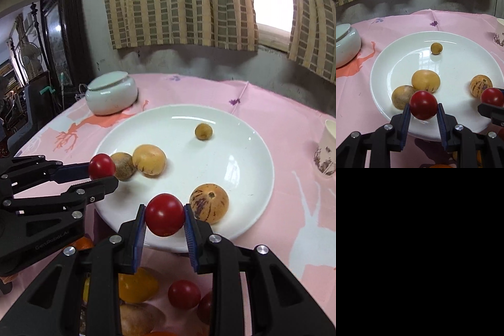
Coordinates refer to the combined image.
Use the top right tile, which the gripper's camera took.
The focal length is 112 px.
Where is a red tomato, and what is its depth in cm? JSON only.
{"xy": [423, 105], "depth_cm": 10.5}
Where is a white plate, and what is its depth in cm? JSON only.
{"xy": [477, 50], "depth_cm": 24.3}
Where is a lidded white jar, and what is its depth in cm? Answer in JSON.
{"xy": [339, 48], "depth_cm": 20.7}
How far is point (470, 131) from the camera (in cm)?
7.1
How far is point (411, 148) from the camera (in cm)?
13.4
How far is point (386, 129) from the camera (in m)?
0.073
